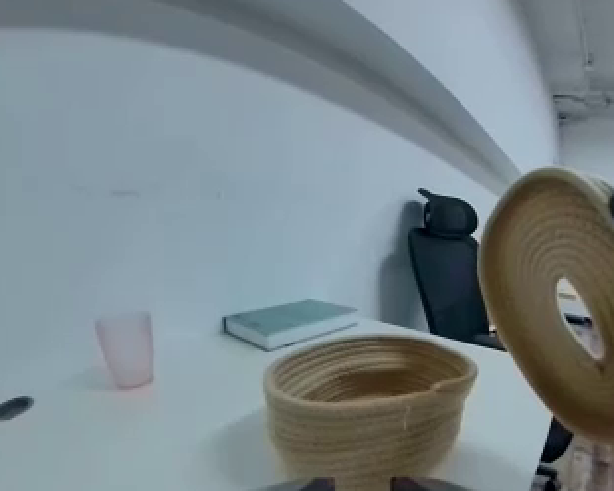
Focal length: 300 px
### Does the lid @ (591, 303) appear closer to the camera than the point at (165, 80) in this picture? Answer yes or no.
Yes.

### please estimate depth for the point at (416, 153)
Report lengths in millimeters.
That's 1137 millimeters.

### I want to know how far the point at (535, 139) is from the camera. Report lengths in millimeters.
It's roughly 2130 millimeters from the lens.

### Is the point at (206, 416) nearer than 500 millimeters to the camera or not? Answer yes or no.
Yes.

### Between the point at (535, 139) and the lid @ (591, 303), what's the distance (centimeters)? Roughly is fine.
Around 278 centimeters.

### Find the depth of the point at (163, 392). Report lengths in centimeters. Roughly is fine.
The camera is 36 centimeters from the point at (163, 392).

